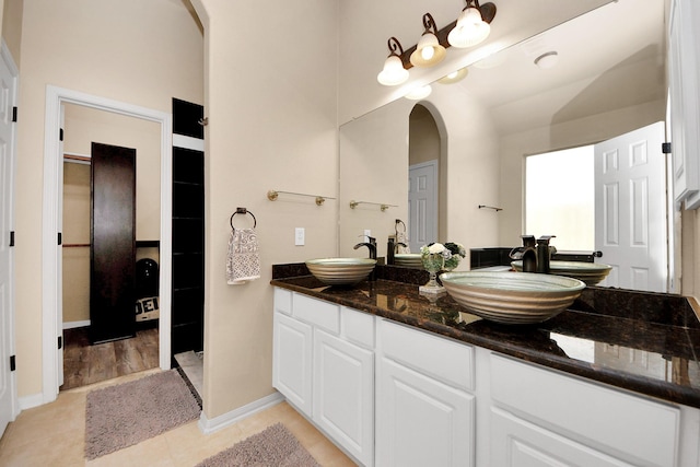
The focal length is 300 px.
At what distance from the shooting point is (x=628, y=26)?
1.13 meters

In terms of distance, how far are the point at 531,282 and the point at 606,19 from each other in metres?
1.08

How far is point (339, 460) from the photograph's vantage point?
1.53 meters

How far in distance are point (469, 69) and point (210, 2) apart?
152 cm

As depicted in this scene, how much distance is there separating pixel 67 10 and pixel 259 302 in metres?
2.56

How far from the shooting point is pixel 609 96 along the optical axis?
1.15m

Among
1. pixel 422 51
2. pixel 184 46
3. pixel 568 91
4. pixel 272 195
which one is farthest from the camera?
pixel 184 46

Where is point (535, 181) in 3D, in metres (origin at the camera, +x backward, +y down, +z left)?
(-1.35, -0.24, -0.84)

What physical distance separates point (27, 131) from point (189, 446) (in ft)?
7.52

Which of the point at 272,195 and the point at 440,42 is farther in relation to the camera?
the point at 272,195

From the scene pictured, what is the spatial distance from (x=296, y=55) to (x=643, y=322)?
7.80 feet

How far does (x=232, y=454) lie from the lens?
154 centimetres

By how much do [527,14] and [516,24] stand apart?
51 millimetres

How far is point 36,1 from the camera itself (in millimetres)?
2051

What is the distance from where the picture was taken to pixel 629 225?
1.11 meters

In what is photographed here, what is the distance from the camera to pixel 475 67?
1546 mm

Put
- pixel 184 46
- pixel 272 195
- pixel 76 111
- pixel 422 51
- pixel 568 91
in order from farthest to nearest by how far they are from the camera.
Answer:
1. pixel 76 111
2. pixel 184 46
3. pixel 272 195
4. pixel 422 51
5. pixel 568 91

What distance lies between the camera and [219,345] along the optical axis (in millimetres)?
1759

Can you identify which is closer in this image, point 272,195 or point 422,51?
point 422,51

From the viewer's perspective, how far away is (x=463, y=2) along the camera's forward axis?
1560mm

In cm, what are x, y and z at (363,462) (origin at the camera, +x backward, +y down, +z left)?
(-131, 101, -6)

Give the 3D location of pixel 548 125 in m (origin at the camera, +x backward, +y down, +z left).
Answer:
(-1.30, -0.47, -0.87)

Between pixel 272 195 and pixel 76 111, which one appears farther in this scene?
pixel 76 111
